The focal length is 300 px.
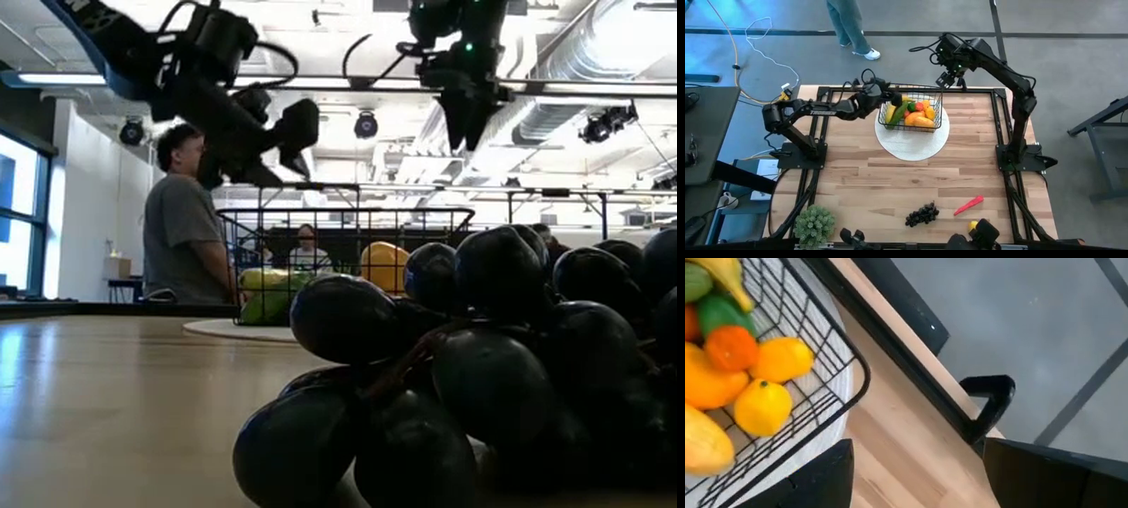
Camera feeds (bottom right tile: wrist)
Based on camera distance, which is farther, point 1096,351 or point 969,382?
point 1096,351

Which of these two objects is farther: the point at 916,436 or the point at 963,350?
the point at 963,350

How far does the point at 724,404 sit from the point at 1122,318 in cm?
182.4

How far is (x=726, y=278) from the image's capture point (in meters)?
0.279

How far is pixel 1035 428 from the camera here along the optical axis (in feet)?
4.624

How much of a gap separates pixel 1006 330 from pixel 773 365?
1247 mm

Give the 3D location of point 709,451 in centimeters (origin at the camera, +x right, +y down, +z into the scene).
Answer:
(-17.4, 6.1, 25.0)

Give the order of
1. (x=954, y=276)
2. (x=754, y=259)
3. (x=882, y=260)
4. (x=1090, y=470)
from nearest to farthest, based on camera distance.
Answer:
(x=1090, y=470) < (x=754, y=259) < (x=882, y=260) < (x=954, y=276)

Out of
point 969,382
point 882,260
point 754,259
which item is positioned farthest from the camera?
point 882,260

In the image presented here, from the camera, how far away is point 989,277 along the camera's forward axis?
53.05 inches

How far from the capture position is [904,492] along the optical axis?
0.366 meters

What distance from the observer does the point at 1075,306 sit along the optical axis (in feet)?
4.838

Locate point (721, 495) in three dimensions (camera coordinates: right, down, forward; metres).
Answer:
(-0.204, 0.124, 0.309)

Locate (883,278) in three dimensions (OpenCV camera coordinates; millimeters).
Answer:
(-48, -209, 607)

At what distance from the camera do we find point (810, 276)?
0.340m

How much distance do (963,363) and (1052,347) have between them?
0.465 m

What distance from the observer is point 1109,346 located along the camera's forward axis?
1527 mm

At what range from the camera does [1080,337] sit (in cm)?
148.2

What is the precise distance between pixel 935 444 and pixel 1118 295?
163.1cm

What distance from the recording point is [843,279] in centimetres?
33.5

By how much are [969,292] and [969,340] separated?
0.674 feet

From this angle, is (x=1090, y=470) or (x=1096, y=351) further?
(x=1096, y=351)

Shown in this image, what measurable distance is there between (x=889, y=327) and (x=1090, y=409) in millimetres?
1485
